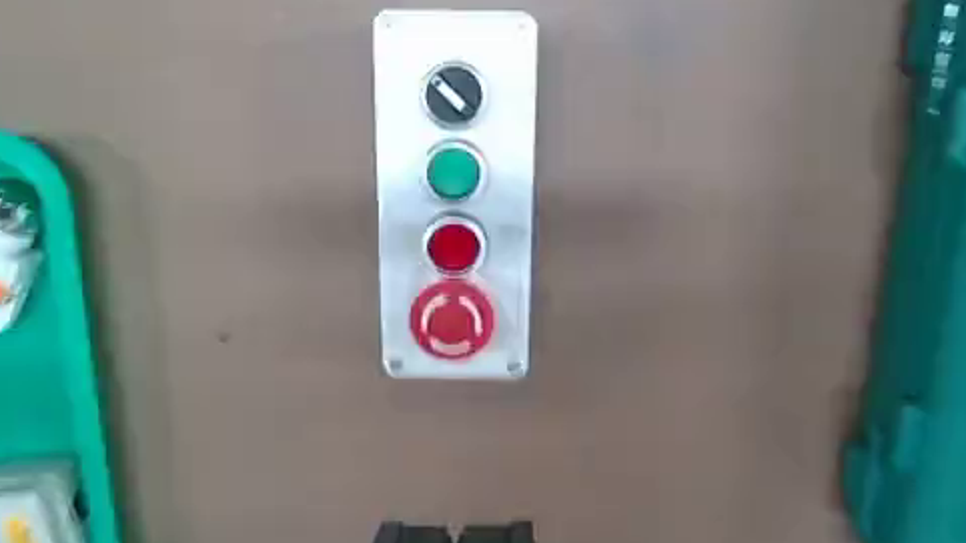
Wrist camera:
| the larger red emergency stop button near (451, 313) distance from lens | 35.1 centimeters. |
| the larger red emergency stop button near (451, 313) measured width | 3.7 centimeters. |
